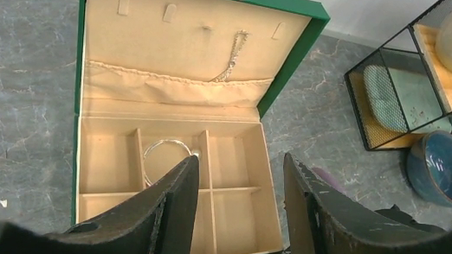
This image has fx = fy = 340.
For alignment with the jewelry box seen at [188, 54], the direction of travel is left.
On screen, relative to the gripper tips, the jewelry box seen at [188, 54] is higher.
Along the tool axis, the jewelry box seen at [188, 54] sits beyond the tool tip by 7.9 inches.
